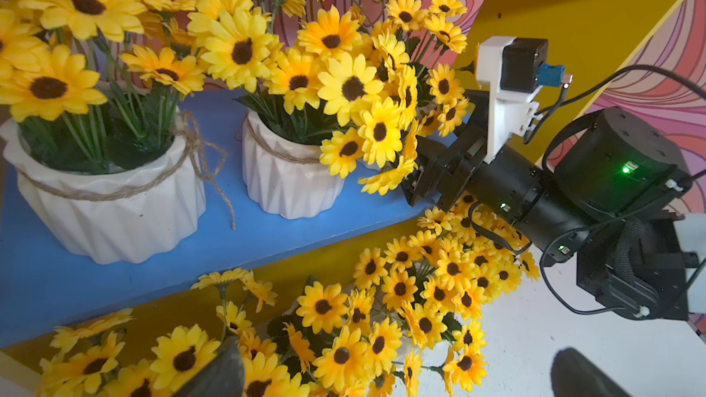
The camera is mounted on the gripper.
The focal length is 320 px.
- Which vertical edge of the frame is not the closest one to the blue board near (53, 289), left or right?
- Right
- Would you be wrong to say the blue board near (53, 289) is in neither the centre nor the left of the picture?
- Yes
